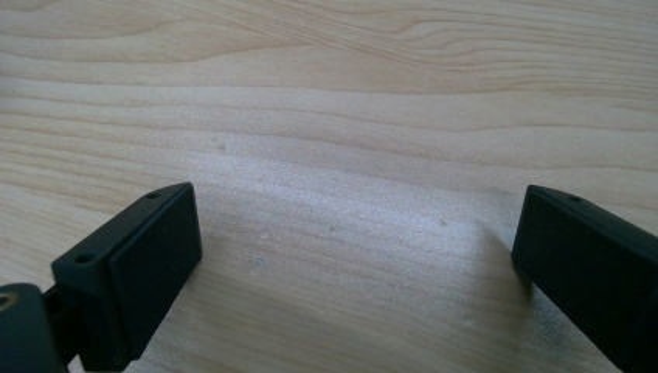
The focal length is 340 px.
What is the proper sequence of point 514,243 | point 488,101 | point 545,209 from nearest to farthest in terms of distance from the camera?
point 545,209
point 514,243
point 488,101

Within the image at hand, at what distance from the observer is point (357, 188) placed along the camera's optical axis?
10.5cm

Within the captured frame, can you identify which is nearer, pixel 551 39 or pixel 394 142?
pixel 394 142

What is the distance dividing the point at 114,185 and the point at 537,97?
0.485 ft

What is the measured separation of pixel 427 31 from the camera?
136 millimetres

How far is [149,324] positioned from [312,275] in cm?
4.2

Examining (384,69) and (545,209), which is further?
(384,69)

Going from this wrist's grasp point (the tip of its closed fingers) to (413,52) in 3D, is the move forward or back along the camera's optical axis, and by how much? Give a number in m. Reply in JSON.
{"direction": "forward", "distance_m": 0.018}

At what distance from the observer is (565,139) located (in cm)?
11.4

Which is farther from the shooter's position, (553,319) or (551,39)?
(551,39)

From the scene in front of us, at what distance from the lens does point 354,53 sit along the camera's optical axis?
0.130 meters

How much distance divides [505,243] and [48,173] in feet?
0.471

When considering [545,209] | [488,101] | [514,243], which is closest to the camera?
[545,209]

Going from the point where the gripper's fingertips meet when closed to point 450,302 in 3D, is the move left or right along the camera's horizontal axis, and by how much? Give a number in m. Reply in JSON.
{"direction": "right", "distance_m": 0.024}

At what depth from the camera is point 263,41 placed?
0.133 meters

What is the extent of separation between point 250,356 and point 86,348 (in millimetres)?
38

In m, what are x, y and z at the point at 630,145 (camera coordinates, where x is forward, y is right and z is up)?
(0.113, 0.102, 0.014)

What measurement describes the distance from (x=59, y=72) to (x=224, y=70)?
0.062 meters

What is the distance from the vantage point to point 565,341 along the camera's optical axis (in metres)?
0.087

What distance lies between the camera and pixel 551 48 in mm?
132

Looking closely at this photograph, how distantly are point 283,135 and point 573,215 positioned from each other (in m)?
0.083

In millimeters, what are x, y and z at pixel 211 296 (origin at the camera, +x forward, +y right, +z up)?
(92, -32, -30)

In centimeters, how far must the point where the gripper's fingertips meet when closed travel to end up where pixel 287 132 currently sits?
3.3

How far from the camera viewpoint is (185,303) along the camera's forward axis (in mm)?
91

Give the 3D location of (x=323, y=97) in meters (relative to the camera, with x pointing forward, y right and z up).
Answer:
(0.121, -0.002, 0.032)

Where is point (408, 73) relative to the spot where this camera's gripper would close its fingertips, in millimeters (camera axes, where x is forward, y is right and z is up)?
(13, 21, 48)

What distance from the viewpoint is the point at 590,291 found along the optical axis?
0.065 meters
